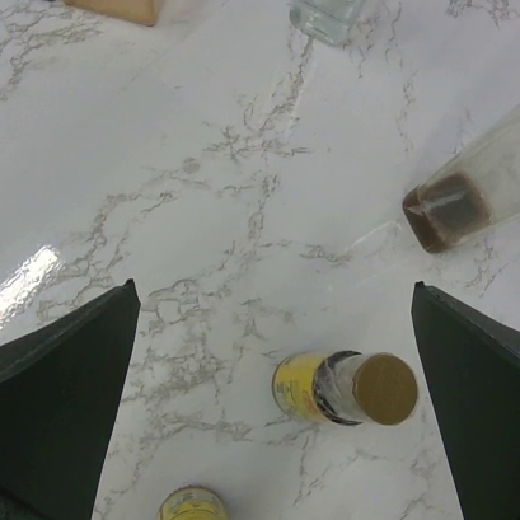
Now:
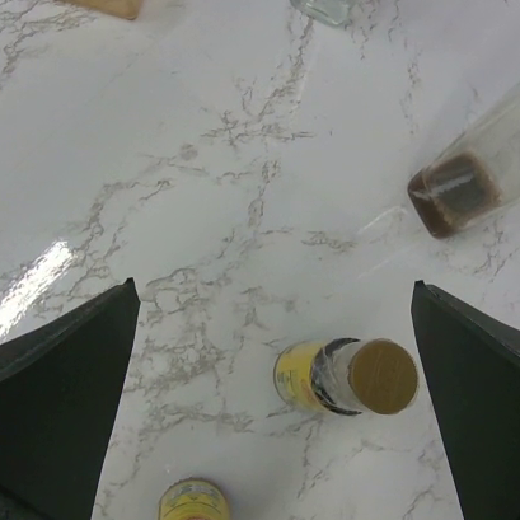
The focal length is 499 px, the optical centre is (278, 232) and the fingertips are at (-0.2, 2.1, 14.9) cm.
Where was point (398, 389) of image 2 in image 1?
[399, 401]
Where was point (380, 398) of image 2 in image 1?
[383, 409]
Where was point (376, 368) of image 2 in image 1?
[379, 380]
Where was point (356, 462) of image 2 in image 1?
[351, 470]
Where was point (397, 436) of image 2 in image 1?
[390, 446]
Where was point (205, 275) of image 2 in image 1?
[206, 286]
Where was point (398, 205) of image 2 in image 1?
[393, 220]
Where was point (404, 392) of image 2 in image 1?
[405, 403]
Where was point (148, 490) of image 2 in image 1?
[148, 497]
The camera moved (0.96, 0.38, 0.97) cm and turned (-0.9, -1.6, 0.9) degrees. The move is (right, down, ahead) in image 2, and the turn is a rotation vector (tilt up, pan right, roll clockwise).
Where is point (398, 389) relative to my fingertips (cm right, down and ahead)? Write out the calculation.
Match in image 1: (399, 401)
Lens distortion: small
Corrected for the turn = (399, 401) rotated by (0.9, 1.6, -0.9) degrees = (416, 391)
Parallax in x = 416 − 398 = 18 px
Pixels from centre = 416 − 278 = 138 px
Depth = (focal length × move right − pixels from centre × move ahead) ÷ parallax = (499 × 0.96 − 138 × 0.97) ÷ 18 = (479.04 − 133.86) ÷ 18 = 345.18 ÷ 18 = 19.2 cm
Right of the camera = (x − centre x) × depth ÷ focal length = (398 − 278) × 19.2 ÷ 499 = 4.6 cm
Down from the camera = (y − centre y) × depth ÷ focal length = (389 − 232) × 19.2 ÷ 499 = 6.0 cm
Offset = (right, down, depth) − fingertips = (4.6, 6.0, 19.2) − (-0.2, 2.1, 14.9) = (4.8, 3.9, 4.3) cm
Would closing now pinch that exact spot? no
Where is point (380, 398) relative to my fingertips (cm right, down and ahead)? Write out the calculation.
Match in image 1: (383, 409)
Lens distortion: small
Corrected for the turn = (383, 409) rotated by (0.9, 1.6, -0.9) degrees = (400, 400)
Parallax in x = 400 − 380 = 20 px
Pixels from centre = 400 − 278 = 122 px
Depth = (focal length × move right − pixels from centre × move ahead) ÷ parallax = (499 × 0.96 − 122 × 0.97) ÷ 20 = (479.04 − 118.34) ÷ 20 = 360.7 ÷ 20 = 18.0 cm
Right of the camera = (x − centre x) × depth ÷ focal length = (380 − 278) × 18.0 ÷ 499 = 3.7 cm
Down from the camera = (y − centre y) × depth ÷ focal length = (398 − 232) × 18.0 ÷ 499 = 6.0 cm
Offset = (right, down, depth) − fingertips = (3.7, 6.0, 18.0) − (-0.2, 2.1, 14.9) = (3.9, 3.9, 3.1) cm
Would closing now pinch that exact spot? no
